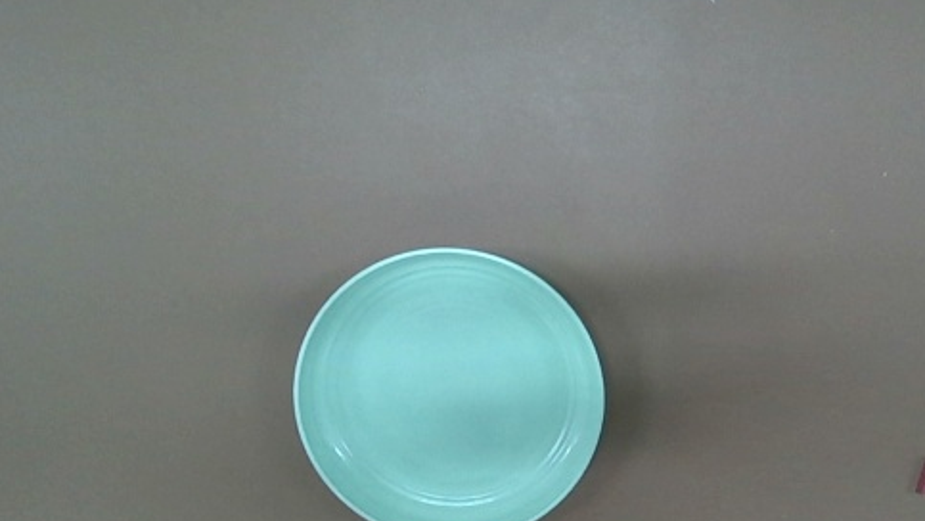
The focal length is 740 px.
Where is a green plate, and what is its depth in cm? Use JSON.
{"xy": [449, 387], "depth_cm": 49.5}
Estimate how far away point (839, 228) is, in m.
0.489
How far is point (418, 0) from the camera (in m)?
0.454
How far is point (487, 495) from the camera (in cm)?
50.7
